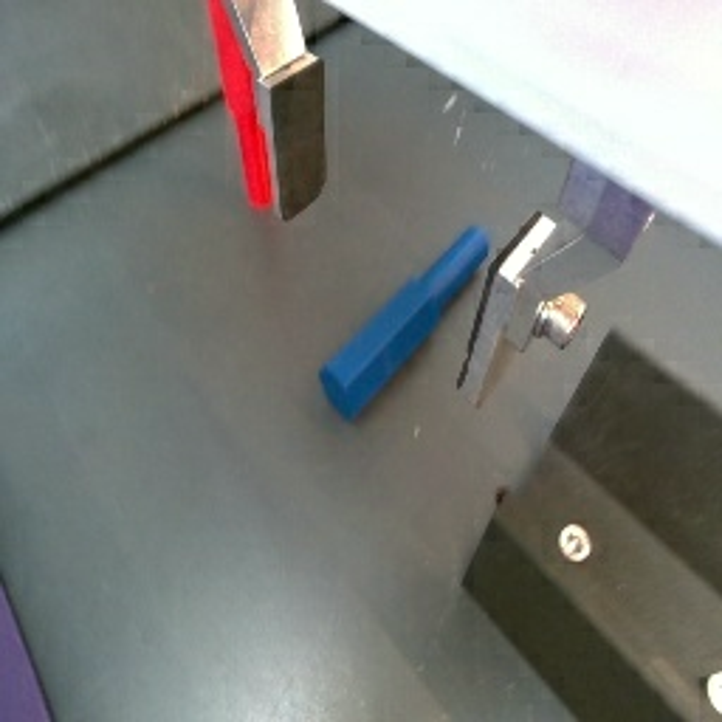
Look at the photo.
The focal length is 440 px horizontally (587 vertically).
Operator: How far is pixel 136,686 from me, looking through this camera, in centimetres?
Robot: 14.6 cm.
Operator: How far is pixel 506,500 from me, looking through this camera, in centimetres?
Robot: 12.3 cm.
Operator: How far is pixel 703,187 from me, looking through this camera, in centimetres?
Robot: 5.9 cm.
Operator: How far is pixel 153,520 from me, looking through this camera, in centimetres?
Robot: 17.2 cm.
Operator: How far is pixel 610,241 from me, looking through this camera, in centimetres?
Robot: 9.3 cm.
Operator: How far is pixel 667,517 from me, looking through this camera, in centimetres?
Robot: 15.7 cm.
